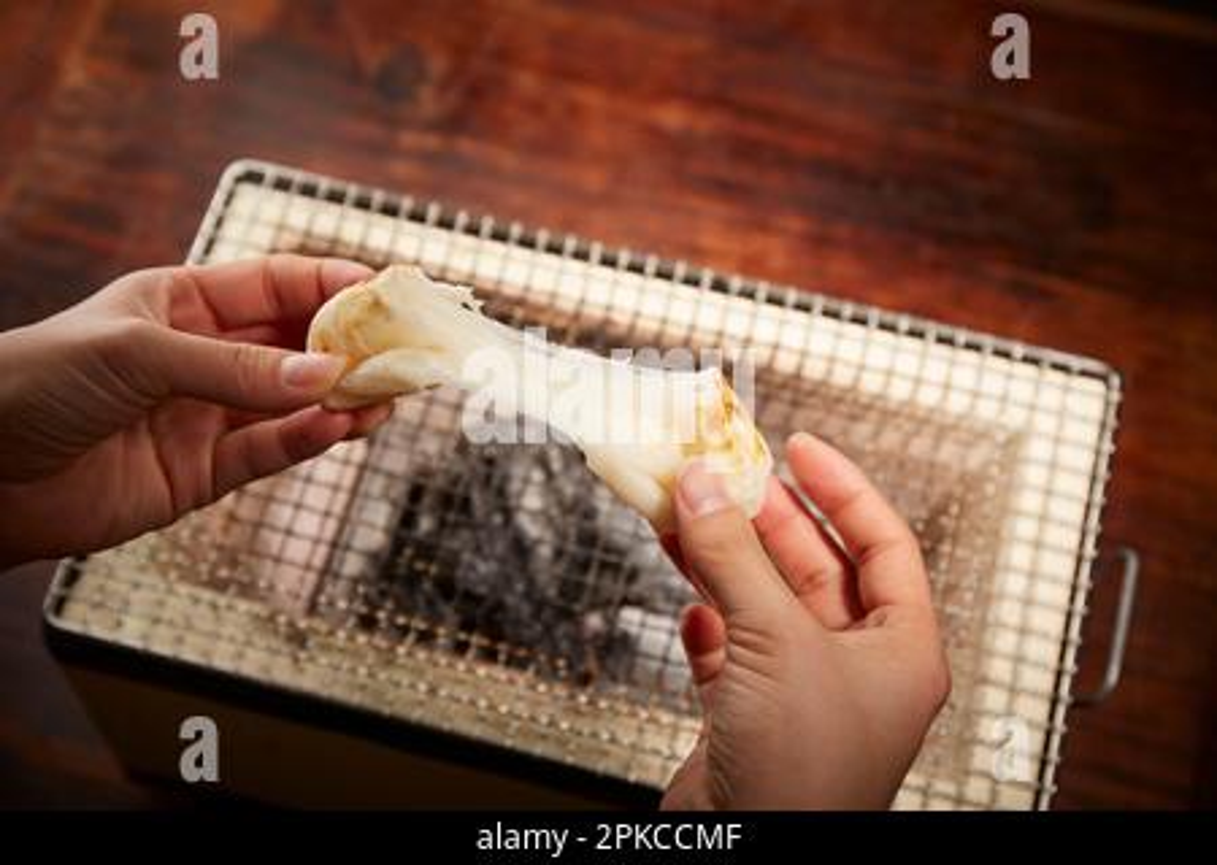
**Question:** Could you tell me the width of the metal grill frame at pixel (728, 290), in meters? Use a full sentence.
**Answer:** The true width of the metal grill frame at pixel (728, 290) is 0.267 meters.

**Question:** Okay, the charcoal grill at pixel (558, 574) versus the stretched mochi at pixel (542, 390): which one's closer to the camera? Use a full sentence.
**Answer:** Between the charcoal grill at pixel (558, 574) and the stretched mochi at pixel (542, 390), the one closer to the camera is the stretched mochi.

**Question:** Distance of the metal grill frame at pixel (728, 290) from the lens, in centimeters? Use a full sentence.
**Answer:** The estimated depth of the metal grill frame at pixel (728, 290) from the camera is 49.4 centimeters.

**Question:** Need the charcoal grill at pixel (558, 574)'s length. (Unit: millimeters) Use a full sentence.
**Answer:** At its longest, the charcoal grill at pixel (558, 574) measures roughly 297 millimeters.

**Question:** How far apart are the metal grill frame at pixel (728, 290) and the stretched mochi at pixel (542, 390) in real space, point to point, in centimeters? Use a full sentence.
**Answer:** The stretched mochi at pixel (542, 390) lies at a distance from the metal grill frame at pixel (728, 290) of about 8.1 centimeters.

